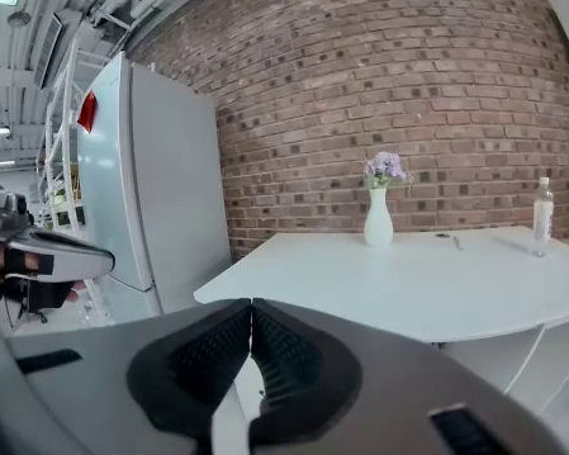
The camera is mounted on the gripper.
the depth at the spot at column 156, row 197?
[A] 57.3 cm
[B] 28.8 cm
A
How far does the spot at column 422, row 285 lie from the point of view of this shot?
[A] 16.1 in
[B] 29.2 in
A
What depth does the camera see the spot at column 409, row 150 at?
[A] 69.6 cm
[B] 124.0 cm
A
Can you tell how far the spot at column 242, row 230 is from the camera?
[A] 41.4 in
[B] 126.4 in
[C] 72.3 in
A
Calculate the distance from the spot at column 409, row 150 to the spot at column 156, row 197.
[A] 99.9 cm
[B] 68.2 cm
A
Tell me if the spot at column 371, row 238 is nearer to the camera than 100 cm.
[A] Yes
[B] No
A
